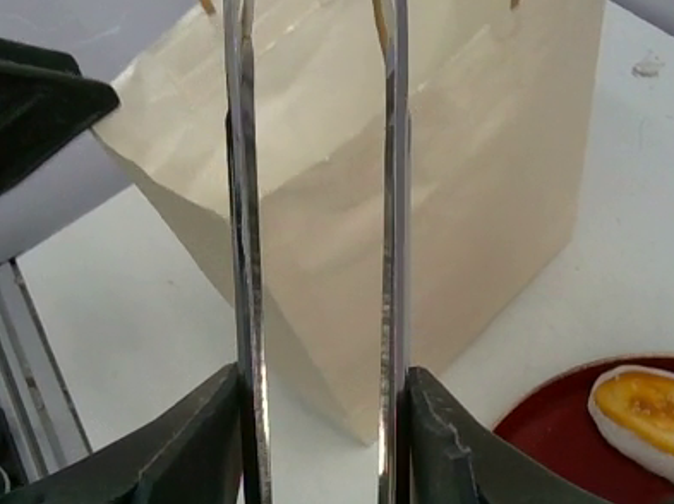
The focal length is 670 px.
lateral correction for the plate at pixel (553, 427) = Right.
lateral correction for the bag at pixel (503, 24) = Right by 75 mm.
